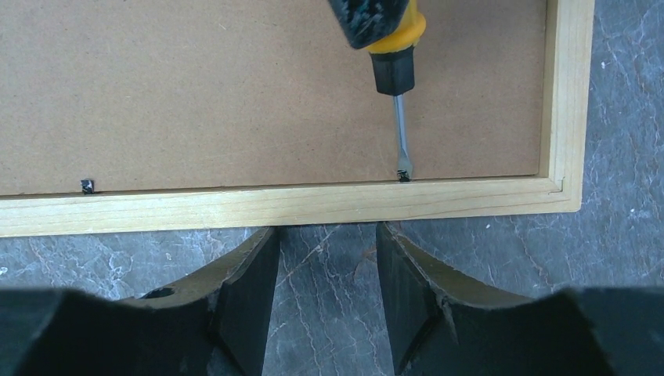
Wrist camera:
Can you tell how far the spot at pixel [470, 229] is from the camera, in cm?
Approximately 15.8 cm
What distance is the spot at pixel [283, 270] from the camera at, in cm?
Approximately 15.7 cm
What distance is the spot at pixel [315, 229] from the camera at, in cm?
Approximately 15.5 cm
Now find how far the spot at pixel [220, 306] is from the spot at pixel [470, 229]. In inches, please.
Approximately 4.9 in
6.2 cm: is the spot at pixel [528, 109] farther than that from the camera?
Yes
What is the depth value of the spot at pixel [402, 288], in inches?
Approximately 3.7 in
